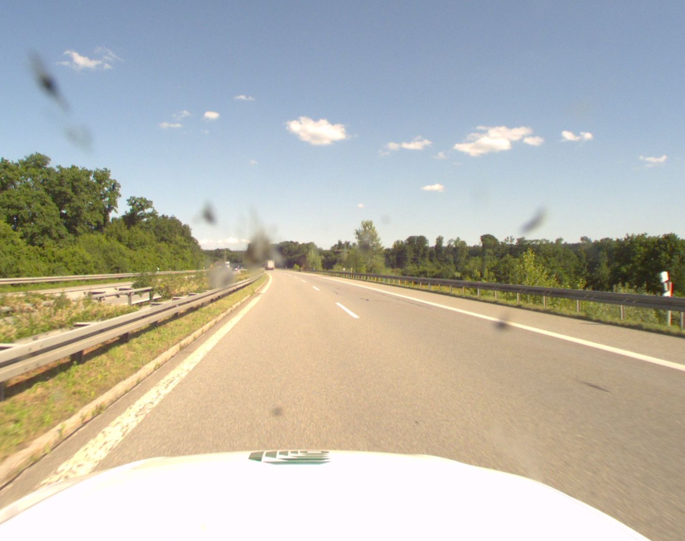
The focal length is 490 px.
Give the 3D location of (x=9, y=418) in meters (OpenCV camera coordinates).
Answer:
(-3.02, 1.32, 4.10)

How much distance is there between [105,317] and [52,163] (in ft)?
258

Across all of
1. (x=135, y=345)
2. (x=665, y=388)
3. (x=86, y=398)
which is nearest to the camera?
(x=86, y=398)

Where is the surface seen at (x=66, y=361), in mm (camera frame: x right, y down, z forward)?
(-3821, 1239, 6327)

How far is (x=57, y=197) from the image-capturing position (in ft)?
234

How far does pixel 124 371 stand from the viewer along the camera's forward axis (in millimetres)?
6358

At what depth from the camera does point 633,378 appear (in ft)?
22.8

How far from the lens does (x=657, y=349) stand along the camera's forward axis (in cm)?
909

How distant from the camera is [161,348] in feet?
26.8

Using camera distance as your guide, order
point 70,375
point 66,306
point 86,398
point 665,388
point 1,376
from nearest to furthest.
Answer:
point 1,376, point 86,398, point 70,375, point 665,388, point 66,306

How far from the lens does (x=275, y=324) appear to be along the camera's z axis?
1254cm

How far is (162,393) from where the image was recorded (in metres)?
5.69

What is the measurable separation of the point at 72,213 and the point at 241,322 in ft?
225

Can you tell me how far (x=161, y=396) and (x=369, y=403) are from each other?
2.41m

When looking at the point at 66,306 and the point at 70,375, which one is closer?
the point at 70,375

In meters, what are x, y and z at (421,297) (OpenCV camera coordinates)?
(3.37, 1.20, 23.04)

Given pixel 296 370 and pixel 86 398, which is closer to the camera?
pixel 86 398

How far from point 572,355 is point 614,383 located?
1936mm

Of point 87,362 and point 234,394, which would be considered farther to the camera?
point 87,362

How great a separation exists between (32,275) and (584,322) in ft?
111

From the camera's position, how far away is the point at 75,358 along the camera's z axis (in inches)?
262

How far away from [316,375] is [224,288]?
13856 millimetres

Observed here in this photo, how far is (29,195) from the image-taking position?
6592 cm
